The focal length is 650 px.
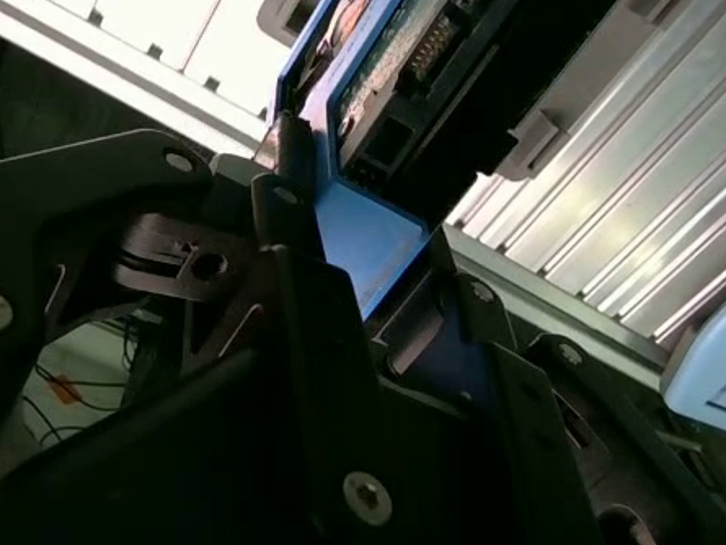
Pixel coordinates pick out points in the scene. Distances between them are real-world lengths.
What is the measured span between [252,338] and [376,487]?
0.030 meters

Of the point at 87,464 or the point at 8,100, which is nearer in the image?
the point at 87,464

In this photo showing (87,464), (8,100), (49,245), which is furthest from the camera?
(8,100)

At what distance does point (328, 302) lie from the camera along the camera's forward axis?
0.297ft

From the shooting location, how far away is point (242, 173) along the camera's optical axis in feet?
0.390

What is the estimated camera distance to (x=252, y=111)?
0.410 m

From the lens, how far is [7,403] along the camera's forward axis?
2.66 inches

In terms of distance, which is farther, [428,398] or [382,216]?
[382,216]

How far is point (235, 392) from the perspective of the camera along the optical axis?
0.253 ft

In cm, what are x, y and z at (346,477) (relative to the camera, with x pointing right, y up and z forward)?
(-0.2, -2.1, 6.9)

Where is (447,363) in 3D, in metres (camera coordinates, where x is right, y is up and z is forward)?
(0.014, -0.015, 0.114)

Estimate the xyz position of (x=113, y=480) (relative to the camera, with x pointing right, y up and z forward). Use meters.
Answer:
(-0.024, -0.020, 0.060)

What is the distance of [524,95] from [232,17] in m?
0.300

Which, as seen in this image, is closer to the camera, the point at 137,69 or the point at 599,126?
the point at 137,69

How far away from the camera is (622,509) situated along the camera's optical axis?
0.109 m

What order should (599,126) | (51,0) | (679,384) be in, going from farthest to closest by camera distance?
(679,384)
(599,126)
(51,0)

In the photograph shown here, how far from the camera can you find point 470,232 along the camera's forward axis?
474mm

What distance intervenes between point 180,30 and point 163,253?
12.56 inches

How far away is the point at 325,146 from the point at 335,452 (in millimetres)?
85

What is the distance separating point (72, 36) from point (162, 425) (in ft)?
1.244

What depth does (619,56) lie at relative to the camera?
39.9 centimetres

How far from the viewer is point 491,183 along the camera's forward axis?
0.452 m

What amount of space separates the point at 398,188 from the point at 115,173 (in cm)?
6.0
